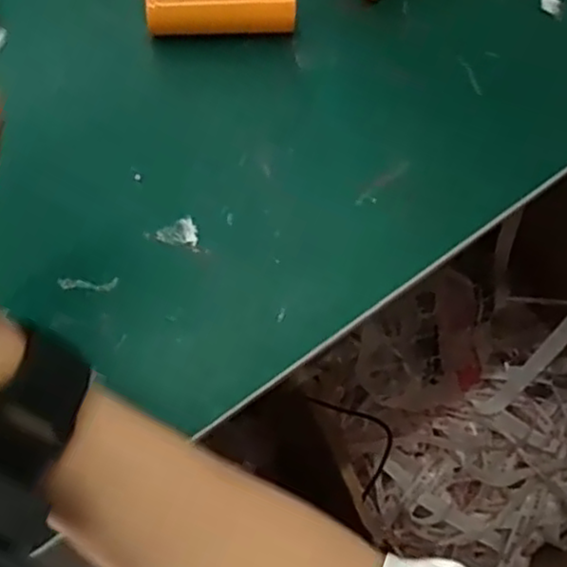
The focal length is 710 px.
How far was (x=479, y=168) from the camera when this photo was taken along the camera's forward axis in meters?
0.343

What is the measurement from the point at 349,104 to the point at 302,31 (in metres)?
0.046

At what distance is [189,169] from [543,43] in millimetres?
189

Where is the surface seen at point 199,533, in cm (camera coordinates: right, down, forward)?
(-2.8, 8.4, 23.5)

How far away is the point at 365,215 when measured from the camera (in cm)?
33.3

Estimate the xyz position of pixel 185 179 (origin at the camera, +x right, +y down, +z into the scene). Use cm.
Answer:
(-4.6, -4.9, 33.4)

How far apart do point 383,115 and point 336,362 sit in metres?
0.481

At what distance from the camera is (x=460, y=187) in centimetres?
34.0

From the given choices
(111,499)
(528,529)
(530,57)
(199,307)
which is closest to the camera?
(111,499)

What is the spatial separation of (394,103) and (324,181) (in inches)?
2.20

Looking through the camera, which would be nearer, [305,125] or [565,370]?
[305,125]

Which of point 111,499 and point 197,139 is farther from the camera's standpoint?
point 197,139

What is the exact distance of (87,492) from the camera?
0.219m

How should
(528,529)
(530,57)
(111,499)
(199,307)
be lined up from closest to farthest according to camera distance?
(111,499)
(199,307)
(530,57)
(528,529)

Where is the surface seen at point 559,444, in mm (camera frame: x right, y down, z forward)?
(331, 194, 864)

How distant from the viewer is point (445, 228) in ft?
1.095

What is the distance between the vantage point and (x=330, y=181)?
336 mm

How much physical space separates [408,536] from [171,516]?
2.176 feet

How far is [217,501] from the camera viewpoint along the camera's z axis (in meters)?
0.238

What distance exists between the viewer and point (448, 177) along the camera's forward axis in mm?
341

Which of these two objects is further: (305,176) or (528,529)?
(528,529)

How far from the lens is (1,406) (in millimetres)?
200

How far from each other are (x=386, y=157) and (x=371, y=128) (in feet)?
0.054
